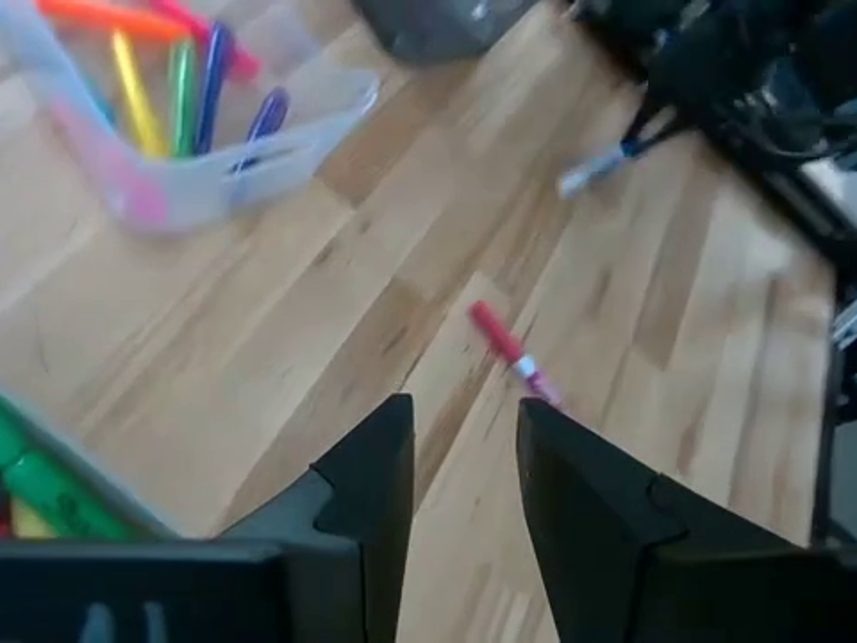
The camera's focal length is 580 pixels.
Reading the image line by line, starting at the top like a page of text, which of the pink marker seen at <243, 65> or the red marker seen at <504, 345> comes earlier?
the pink marker
If this photo were rotated 180 degrees, which would then sit nearer the bottom edge, the red marker seen at <504, 345> or the blue marker seen at <218, 38>?
the blue marker
If you widened the canvas to add room next to the red marker seen at <504, 345> on the side away from the pink marker seen at <243, 65>, which edge would you extend, left or right?
right
To slide the pink marker seen at <243, 65> away from the red marker seen at <504, 345>, which way should I push it, left or right, from the camera's view?
left
In a horizontally flipped print of this photo, which half, right or left, should you tell a friend to check for the blue marker seen at <218, 38>?
right
